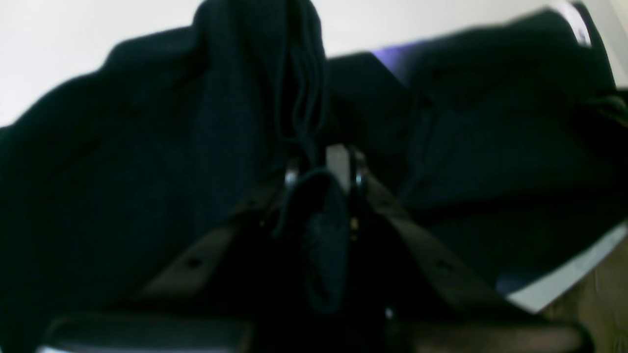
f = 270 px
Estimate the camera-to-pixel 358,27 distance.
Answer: roughly 20.5 cm
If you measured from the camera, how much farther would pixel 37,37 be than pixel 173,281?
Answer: roughly 10.7 cm
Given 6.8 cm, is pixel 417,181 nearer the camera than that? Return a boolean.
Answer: false
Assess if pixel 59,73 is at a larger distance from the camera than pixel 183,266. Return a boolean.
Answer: true
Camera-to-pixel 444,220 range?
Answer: roughly 15.4 cm
